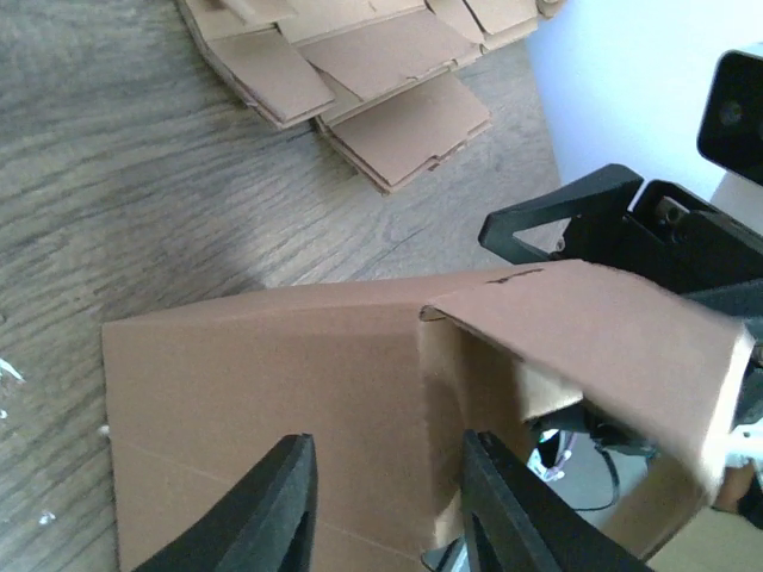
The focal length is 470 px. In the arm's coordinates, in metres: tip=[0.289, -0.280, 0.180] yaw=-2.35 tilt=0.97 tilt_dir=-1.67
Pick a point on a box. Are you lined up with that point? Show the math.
Box: at (383, 368)
Where the gripper would land if it went straight down: (359, 453)
Error right in the picture ~ 0.000 m
Error up in the picture ~ 0.018 m
Picture right, in the arm's axes = (cos(yaw), sin(yaw)) = (cos(-2.35), sin(-2.35)) = (-0.703, -0.711)
Picture up, in the arm's axes = (-sin(yaw), cos(yaw)) = (0.711, -0.703)
Move = error right * picture right + error up * picture up = 0.000 * (-0.703, -0.711) + 0.018 * (0.711, -0.703) = (0.013, -0.013) m
New position = tip + move = (0.289, -0.280) + (0.013, -0.013) = (0.302, -0.293) m
Length of the move = sqrt(0.013**2 + (-0.013)**2) = 0.018 m
Lined up (within 0.02 m)? 0.018 < 0.02, so yes
